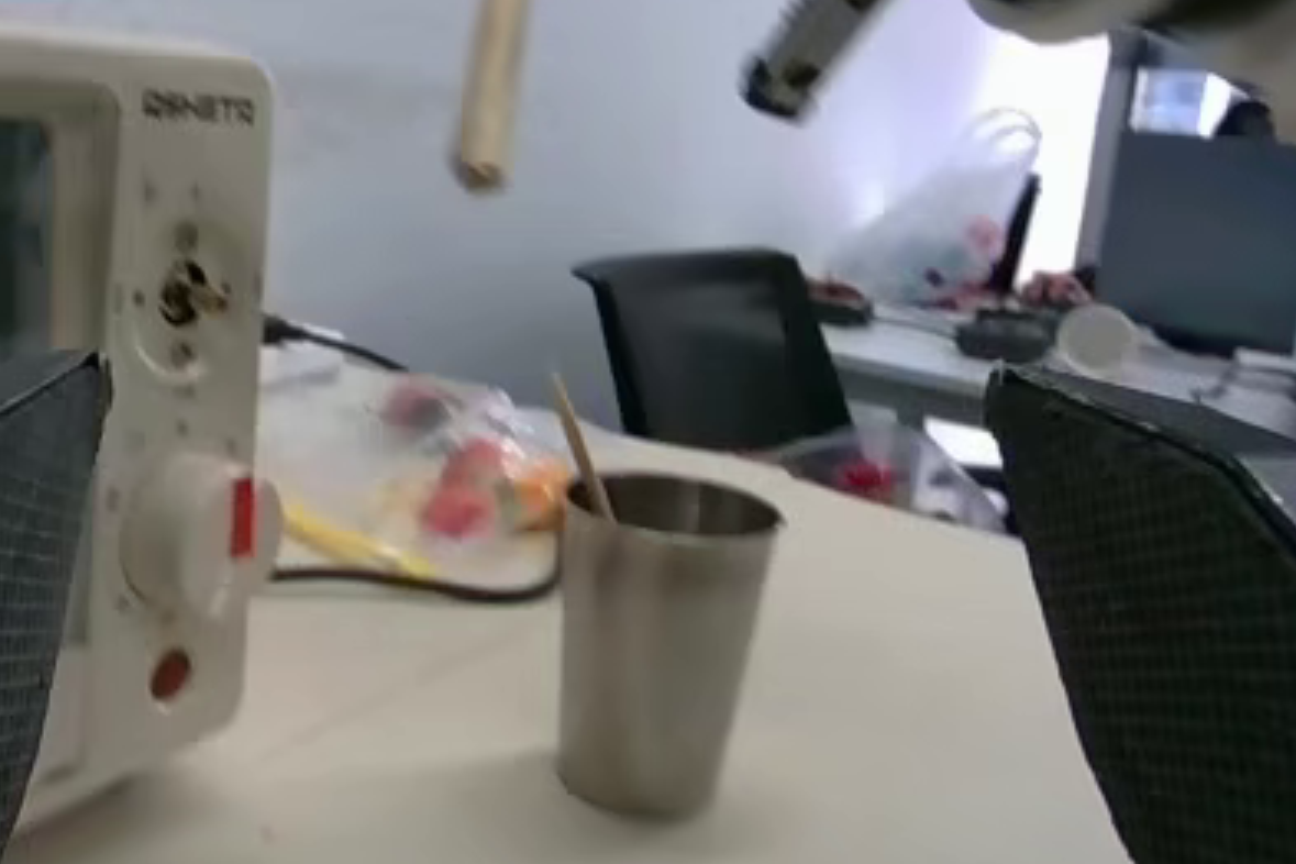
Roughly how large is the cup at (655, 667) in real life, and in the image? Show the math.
Physical size ≈ 10.1 cm
Endpoints: (641, 811), (676, 477)
Size in pixels = √((676 − 641)² + (811 − 477)²) = 336 px
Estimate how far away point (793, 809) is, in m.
0.377
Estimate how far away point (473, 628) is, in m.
0.487
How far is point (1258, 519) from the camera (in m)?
0.071
